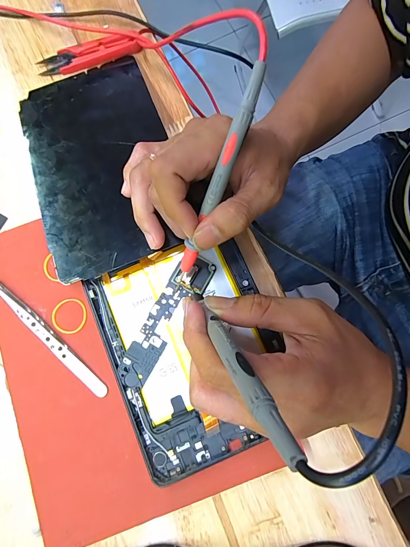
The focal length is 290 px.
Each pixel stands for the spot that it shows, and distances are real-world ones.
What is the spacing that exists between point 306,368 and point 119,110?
0.851ft

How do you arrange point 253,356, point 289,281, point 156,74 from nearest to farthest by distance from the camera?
point 253,356
point 156,74
point 289,281

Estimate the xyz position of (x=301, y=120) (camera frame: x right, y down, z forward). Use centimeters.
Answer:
(8.0, -12.6, 23.8)

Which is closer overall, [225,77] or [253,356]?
[253,356]

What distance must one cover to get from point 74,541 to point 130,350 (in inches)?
5.33

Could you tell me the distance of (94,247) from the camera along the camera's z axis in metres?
0.222

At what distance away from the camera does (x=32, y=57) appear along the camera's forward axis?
0.290m

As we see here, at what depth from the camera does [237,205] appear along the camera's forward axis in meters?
0.174

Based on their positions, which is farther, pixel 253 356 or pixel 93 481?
pixel 93 481

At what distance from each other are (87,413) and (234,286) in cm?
14.5

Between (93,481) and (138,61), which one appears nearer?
(93,481)

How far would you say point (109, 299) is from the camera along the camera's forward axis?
22.5 cm

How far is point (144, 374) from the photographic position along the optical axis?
0.215m

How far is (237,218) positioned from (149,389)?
139 mm

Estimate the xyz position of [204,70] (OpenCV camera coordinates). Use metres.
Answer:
(-0.004, -0.767, 1.091)

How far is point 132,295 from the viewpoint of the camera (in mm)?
226

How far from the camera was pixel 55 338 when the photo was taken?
0.734 feet

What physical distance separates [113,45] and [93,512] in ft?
1.287

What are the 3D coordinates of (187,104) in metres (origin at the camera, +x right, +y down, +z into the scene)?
(-0.017, -0.158, 0.271)

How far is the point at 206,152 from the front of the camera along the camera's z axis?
0.165 meters

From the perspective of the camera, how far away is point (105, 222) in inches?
8.98

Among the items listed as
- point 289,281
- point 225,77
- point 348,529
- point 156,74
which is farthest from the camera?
point 225,77

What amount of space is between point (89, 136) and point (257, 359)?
238mm
